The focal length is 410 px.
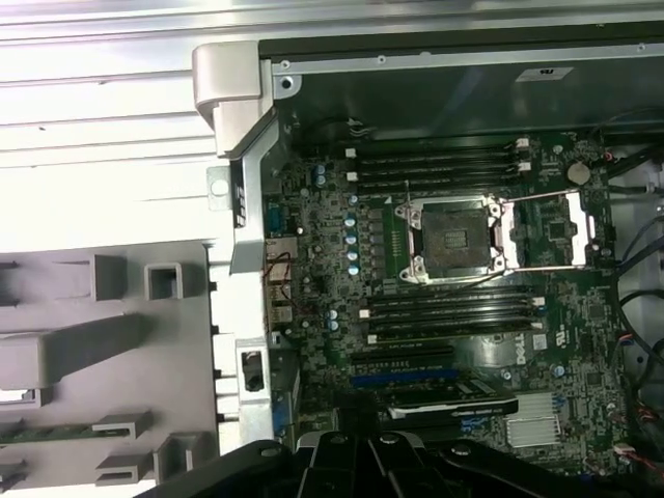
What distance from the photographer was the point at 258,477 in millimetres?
100

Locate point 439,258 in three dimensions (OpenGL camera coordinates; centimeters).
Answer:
(9.3, -0.4, -35.7)

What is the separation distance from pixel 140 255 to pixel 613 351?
431 mm

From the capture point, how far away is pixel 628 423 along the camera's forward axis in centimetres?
35.7

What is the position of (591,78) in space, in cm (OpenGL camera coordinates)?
(16.7, 11.3, -26.0)

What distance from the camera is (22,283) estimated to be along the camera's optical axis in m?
0.36

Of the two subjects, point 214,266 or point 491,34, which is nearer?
point 491,34

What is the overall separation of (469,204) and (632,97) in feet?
0.45

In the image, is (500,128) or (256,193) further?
(500,128)

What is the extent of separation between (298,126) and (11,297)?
298 millimetres

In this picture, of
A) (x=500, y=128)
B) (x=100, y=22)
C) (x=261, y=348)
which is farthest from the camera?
(x=100, y=22)

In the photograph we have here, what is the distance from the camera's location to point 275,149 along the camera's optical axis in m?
0.23

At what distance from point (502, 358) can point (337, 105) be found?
10.03 inches

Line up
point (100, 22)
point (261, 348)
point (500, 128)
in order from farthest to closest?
point (100, 22) > point (500, 128) > point (261, 348)

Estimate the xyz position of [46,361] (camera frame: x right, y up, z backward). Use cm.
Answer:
(-16.0, -6.0, -22.7)

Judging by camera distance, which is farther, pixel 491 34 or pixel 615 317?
pixel 615 317

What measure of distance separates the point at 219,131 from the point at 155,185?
0.628 feet

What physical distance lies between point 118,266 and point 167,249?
0.143 ft

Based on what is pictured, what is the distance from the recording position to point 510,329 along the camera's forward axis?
352 mm

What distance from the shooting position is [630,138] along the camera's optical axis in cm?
38.2

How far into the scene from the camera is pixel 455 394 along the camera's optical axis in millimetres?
299

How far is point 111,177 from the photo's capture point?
375mm

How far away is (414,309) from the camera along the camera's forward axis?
35.6 centimetres
